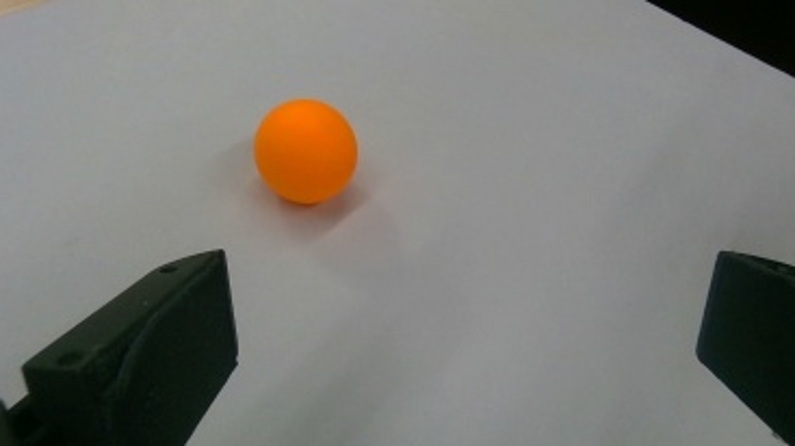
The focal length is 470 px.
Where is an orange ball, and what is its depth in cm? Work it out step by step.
Location: (306, 148)
Endpoints: (254, 151), (356, 151)
Size in the image = 356 - 254 = 102 px
Physical size ≈ 3.9 cm
Distance from the camera = focal length * physical size / size in the image = 470 * 3.9 / 102 = 18.0 cm
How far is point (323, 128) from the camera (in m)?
0.178
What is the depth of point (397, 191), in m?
0.213
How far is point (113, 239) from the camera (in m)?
0.175
